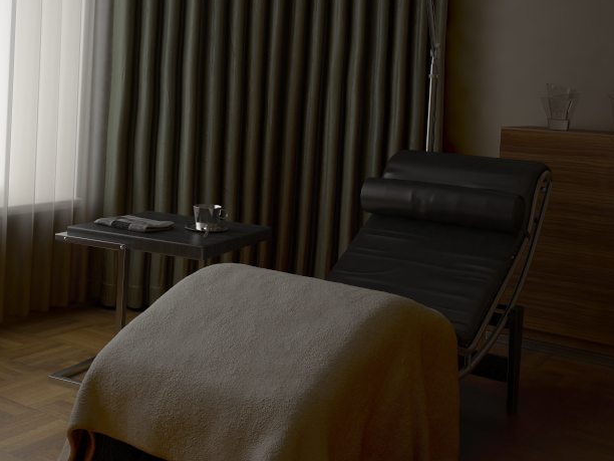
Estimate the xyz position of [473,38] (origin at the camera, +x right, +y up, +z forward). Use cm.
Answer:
(79, 91, 420)

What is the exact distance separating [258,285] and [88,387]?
0.49 meters

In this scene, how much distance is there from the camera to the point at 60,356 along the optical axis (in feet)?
10.7

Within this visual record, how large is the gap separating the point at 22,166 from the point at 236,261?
42.1 inches

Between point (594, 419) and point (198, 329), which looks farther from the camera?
point (594, 419)

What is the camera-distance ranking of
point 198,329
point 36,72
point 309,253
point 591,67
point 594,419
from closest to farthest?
point 198,329
point 594,419
point 36,72
point 591,67
point 309,253

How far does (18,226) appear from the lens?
3.52 metres

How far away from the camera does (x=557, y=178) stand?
3.64 meters

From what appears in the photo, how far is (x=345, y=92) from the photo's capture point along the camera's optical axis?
4060 mm

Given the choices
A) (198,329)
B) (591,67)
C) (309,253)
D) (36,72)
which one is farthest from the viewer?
(309,253)

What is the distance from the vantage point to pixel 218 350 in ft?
6.89

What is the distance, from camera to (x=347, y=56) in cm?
404

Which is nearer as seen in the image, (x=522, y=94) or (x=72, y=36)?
(x=72, y=36)

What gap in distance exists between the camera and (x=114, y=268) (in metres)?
3.88

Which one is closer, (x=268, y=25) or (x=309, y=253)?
(x=268, y=25)

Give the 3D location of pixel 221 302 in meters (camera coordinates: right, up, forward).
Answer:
(-0.22, -0.18, 2.28)

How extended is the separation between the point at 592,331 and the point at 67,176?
7.22 feet

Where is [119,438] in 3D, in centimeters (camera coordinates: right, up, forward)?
(-43, -48, 210)

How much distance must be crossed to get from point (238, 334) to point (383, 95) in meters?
2.13

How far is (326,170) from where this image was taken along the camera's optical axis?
4084 mm

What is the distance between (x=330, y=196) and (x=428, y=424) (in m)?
1.80

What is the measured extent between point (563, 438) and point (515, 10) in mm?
2044

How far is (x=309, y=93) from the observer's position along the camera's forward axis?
13.1ft
